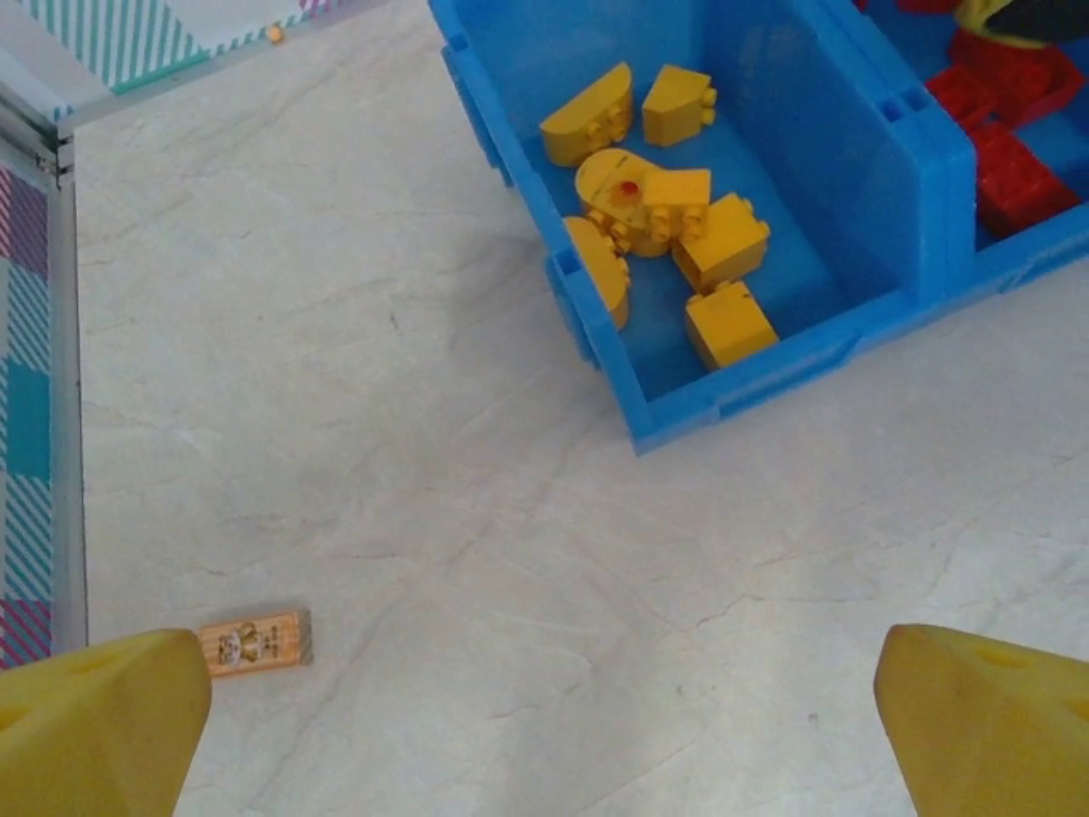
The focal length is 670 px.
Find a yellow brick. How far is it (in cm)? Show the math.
Location: (727, 324)
Opposite edges: (691, 340), (760, 308)
Apparent size = √((760 − 691)² + (340 − 308)²) = 76 px
True size ≈ 3.7 cm
Distance = focal length × true size / apparent size = 670 × 3.7 / 76 = 32.6 cm
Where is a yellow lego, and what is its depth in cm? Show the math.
Location: (596, 119)
Opposite edges: (548, 156), (632, 92)
Apparent size = √((632 − 548)² + (156 − 92)²) = 106 px
True size ≈ 6.1 cm
Distance = focal length × true size / apparent size = 670 × 6.1 / 106 = 38.6 cm
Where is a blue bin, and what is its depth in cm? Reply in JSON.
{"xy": [844, 154], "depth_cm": 29.9}
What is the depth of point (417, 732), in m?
0.34
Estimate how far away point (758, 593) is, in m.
0.33
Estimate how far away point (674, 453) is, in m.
0.35
